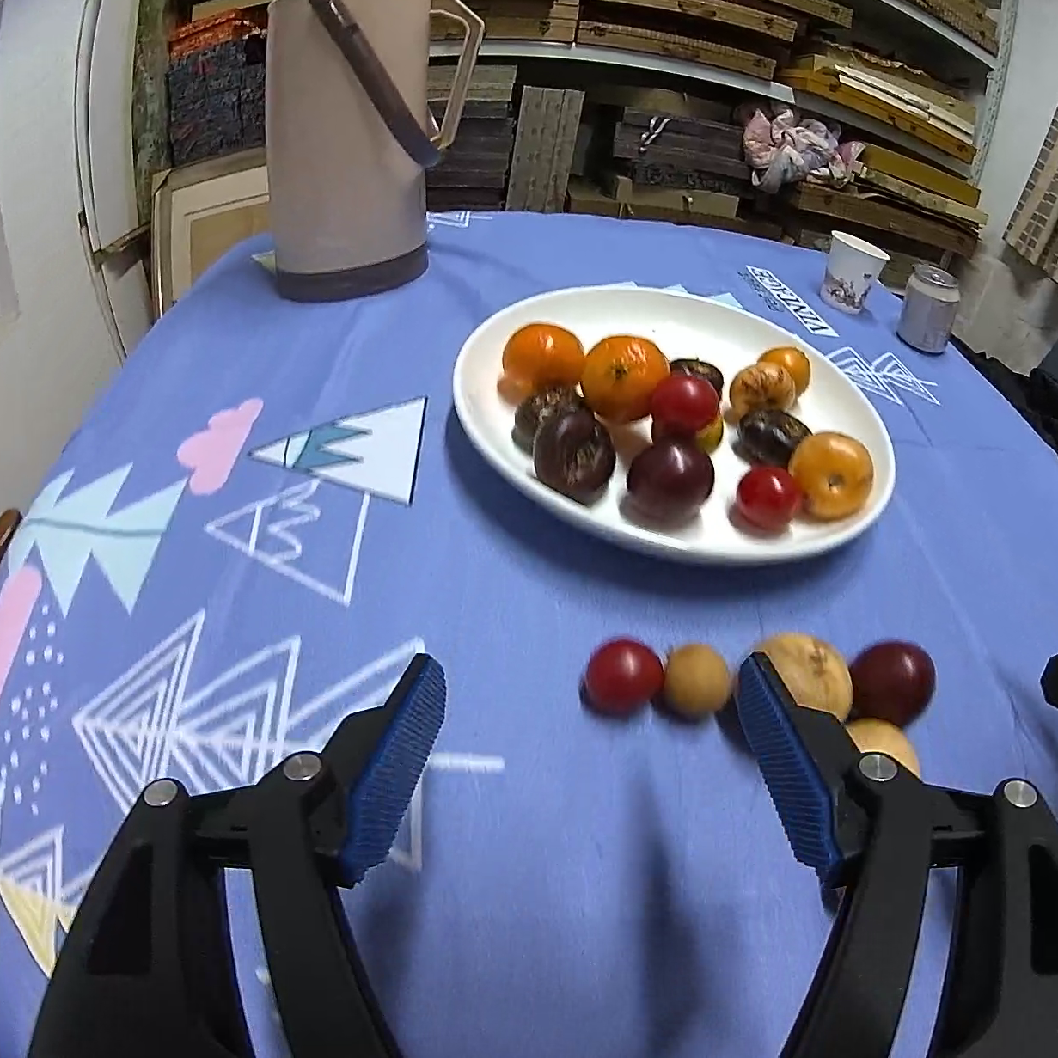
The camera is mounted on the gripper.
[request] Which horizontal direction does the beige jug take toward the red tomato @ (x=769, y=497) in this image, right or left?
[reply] Right.
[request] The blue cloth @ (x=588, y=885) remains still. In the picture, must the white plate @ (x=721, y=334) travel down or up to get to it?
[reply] Down.
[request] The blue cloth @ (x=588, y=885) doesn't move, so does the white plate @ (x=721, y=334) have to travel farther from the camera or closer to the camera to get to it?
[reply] Closer.
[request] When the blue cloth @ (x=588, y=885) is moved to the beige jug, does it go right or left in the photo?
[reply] Left.
